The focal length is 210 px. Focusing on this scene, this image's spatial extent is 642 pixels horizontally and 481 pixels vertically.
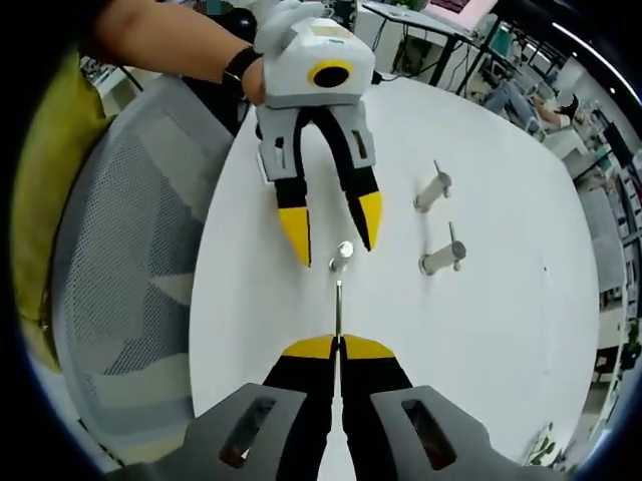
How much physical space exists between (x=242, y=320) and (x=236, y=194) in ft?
0.501

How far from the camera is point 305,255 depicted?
0.160m

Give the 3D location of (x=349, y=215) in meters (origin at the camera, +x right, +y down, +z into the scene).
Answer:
(0.019, -0.032, 0.250)

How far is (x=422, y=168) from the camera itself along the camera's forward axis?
289mm

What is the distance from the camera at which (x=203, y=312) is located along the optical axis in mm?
196

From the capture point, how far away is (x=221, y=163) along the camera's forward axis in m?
0.279

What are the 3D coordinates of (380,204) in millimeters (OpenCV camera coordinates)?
(39, -31, 169)

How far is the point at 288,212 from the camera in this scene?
0.151 metres

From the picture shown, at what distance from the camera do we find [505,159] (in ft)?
1.115

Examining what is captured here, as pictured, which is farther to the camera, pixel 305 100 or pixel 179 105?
pixel 179 105

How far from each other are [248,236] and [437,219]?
241 mm

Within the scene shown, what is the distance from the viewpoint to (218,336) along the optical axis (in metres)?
0.190

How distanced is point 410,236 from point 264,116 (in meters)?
0.206

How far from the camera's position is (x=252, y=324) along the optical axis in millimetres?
199

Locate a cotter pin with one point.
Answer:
[339, 306]

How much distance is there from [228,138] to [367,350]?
0.335 metres

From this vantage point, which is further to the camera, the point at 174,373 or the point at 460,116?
the point at 460,116

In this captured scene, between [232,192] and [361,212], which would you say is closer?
[361,212]
